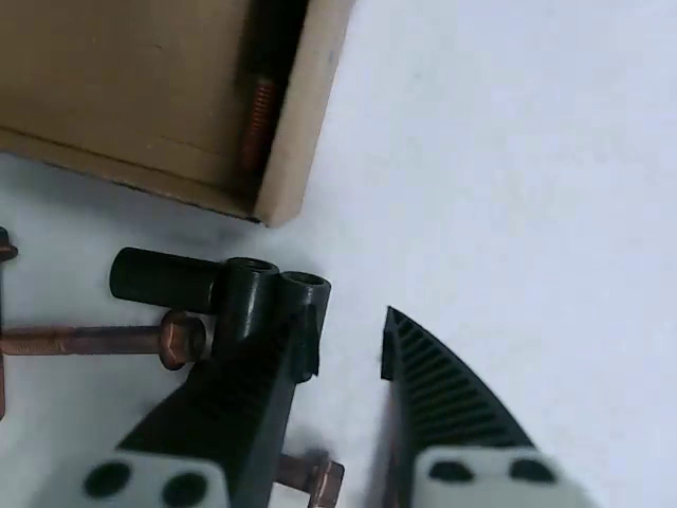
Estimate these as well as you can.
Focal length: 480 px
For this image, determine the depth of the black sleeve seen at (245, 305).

The black sleeve seen at (245, 305) sits about 5.6 in away.

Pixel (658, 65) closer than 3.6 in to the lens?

nope

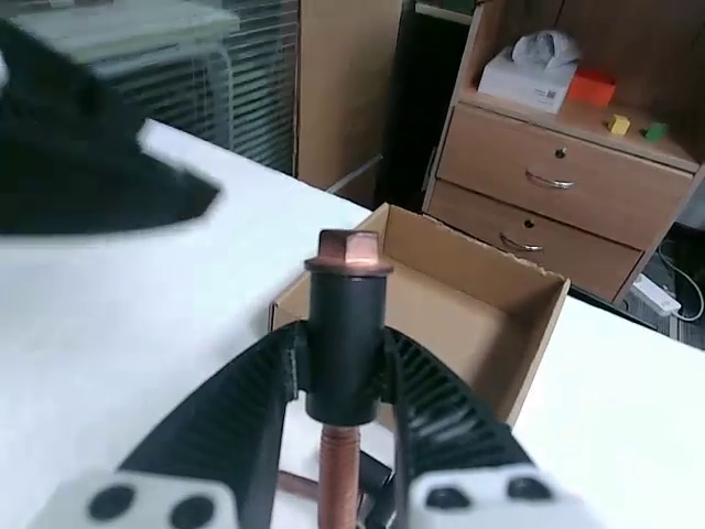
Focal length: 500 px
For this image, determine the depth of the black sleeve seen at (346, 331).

The black sleeve seen at (346, 331) sits about 4.9 in away.

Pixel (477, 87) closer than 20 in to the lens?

nope

